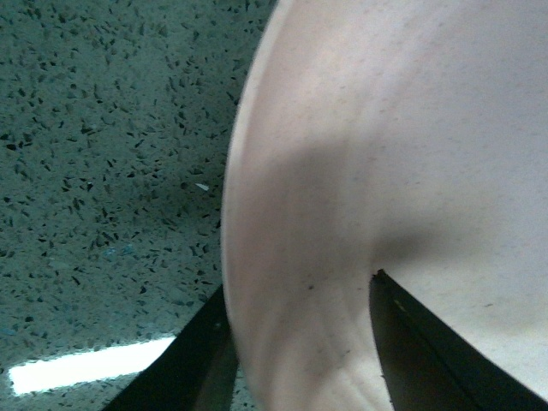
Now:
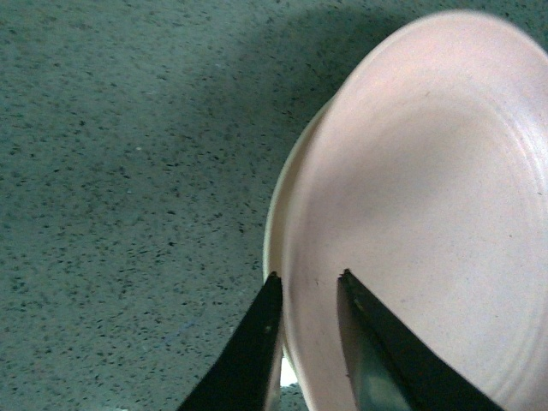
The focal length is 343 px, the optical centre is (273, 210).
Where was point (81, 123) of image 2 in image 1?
out of view
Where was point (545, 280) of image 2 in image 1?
out of view
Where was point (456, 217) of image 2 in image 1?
out of view
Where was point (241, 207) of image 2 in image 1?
out of view
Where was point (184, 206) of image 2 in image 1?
out of view
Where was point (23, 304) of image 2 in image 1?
out of view
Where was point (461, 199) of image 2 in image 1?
out of view
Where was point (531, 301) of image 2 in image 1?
out of view
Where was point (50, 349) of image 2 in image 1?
out of view
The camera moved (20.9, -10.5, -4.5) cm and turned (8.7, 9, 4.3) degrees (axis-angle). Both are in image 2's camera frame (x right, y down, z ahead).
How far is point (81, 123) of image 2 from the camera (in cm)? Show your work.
In image 1: out of view, so can't triangulate
Depth ≈ 17.5 cm
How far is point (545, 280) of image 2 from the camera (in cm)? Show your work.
In image 1: out of view, so can't triangulate
Depth ≈ 18.8 cm
